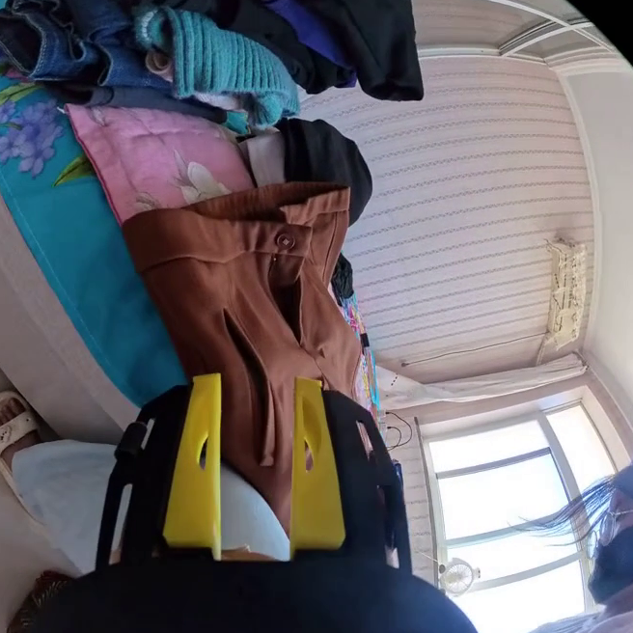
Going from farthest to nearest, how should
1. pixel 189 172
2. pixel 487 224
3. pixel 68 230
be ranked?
1. pixel 487 224
2. pixel 189 172
3. pixel 68 230

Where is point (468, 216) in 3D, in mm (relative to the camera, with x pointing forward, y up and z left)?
(2111, 876, -1288)

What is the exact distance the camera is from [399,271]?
7.946 feet

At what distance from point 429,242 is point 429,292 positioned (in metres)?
0.460

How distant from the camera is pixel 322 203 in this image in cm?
43.9

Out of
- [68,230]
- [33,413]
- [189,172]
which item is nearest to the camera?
[68,230]

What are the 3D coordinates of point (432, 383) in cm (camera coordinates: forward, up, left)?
(286.1, -68.3, -131.0)

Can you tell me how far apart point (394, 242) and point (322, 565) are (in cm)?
247.0

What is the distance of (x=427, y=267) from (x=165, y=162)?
7.970ft

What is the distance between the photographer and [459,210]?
2106 millimetres

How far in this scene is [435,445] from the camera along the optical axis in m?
2.542

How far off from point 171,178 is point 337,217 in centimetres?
30.9

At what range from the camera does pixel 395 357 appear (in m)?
2.810

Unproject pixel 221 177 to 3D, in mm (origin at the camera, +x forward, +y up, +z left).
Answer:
(339, 196, 119)

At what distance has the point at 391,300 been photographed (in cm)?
255.8

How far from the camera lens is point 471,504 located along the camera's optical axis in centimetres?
186.6

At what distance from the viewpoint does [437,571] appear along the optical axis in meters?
1.317

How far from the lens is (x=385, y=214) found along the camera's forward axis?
2.220 metres

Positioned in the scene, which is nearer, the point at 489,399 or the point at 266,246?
the point at 266,246

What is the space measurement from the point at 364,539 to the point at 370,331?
2715 mm

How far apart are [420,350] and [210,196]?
9.049 feet

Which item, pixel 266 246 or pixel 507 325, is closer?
pixel 266 246

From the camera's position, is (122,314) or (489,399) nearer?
(122,314)
